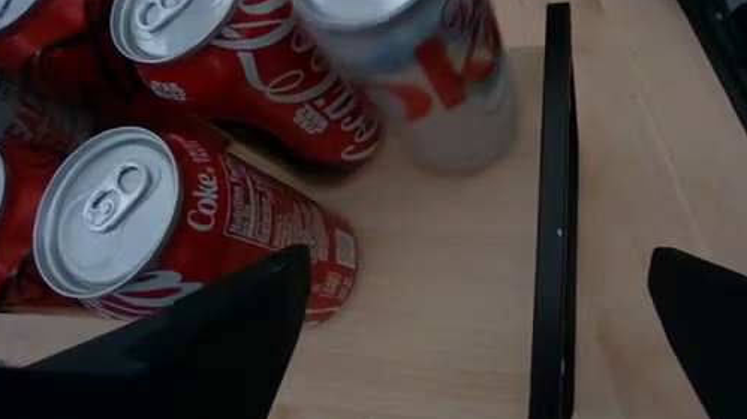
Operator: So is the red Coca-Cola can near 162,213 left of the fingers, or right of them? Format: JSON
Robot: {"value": "left"}
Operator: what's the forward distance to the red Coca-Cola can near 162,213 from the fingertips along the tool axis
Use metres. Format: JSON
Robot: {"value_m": 0.031}
